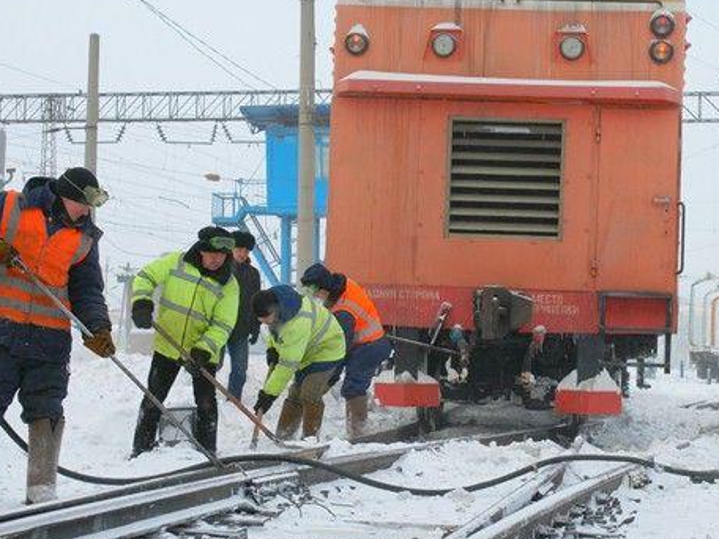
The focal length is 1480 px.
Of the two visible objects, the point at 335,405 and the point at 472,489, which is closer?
the point at 472,489

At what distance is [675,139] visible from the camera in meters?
10.4

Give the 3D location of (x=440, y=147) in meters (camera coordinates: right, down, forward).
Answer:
(0.57, -0.86, 10.41)

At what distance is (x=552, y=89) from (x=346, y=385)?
2875 millimetres

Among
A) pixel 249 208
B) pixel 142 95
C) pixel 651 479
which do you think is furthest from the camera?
pixel 142 95

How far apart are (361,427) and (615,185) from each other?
2.94 meters

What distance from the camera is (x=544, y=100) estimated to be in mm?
10347

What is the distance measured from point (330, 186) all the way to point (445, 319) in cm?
127

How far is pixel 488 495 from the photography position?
23.5 feet

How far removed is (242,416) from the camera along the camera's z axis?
12579mm

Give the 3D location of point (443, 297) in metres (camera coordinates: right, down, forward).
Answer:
(0.59, 0.19, 10.41)

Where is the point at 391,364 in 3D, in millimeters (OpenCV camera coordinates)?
(255, 752, 11660)

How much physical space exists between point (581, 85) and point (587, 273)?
131 cm

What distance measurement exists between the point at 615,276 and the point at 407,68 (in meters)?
2.12

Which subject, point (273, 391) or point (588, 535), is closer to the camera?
point (588, 535)

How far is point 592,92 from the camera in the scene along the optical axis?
33.6ft

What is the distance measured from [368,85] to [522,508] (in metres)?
4.83

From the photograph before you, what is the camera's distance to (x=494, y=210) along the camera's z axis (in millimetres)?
10411

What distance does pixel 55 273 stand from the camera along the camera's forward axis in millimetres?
6844

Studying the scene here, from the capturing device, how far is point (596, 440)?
475 inches

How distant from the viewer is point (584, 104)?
10.3 metres

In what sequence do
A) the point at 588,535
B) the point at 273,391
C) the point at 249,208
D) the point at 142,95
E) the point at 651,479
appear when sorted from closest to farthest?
the point at 588,535 < the point at 651,479 < the point at 273,391 < the point at 249,208 < the point at 142,95
